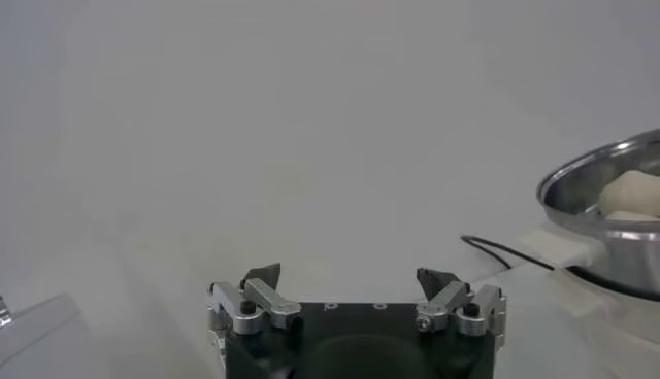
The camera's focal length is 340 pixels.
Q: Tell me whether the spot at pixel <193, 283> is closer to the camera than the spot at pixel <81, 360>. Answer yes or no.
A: no
